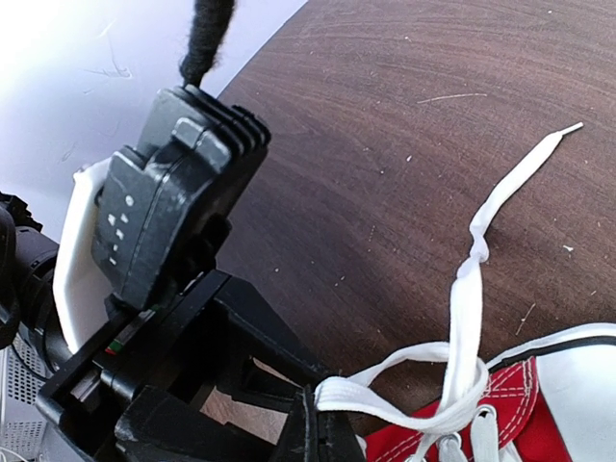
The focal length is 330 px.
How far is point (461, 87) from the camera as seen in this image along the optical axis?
214 mm

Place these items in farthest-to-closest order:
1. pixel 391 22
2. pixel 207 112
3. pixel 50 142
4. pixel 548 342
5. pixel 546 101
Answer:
pixel 50 142 → pixel 391 22 → pixel 546 101 → pixel 548 342 → pixel 207 112

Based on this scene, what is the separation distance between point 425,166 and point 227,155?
0.174m

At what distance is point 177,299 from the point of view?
11.5 centimetres

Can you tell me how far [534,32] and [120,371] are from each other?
1.104 ft

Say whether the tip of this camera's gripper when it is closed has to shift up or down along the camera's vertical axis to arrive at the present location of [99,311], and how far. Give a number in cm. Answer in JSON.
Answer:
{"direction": "up", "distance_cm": 2.5}

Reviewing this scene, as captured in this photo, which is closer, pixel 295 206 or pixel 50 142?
pixel 295 206

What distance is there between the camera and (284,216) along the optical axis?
264mm

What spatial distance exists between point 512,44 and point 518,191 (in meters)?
0.139

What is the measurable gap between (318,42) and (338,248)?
0.942 feet

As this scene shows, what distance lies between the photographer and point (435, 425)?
7.0 cm

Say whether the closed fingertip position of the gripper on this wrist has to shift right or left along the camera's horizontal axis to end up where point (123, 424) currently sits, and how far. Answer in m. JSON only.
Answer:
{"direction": "left", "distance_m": 0.053}

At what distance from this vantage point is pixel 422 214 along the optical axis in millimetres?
195

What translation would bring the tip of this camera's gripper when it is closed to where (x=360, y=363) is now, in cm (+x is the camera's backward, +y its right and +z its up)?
(-8.5, 2.6, -2.3)

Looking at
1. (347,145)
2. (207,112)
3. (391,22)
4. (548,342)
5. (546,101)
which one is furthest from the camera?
(391,22)

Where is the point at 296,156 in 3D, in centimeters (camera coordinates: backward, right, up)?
(-28.6, -1.4, 6.5)

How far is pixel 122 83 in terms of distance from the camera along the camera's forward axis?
1.371 ft

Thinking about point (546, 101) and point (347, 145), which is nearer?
point (546, 101)

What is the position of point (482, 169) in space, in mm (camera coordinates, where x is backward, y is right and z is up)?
(-181, 105, 36)

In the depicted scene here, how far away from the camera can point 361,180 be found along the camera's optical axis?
0.765ft

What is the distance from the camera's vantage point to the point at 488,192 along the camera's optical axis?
173 mm

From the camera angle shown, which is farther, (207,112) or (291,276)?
(291,276)

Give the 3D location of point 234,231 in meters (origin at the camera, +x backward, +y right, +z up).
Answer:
(-0.294, -0.072, -0.002)

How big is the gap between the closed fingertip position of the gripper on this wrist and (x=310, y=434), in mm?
26

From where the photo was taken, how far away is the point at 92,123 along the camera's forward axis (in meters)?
0.421

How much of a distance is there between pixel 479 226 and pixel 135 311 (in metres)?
0.173

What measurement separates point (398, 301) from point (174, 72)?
48.7cm
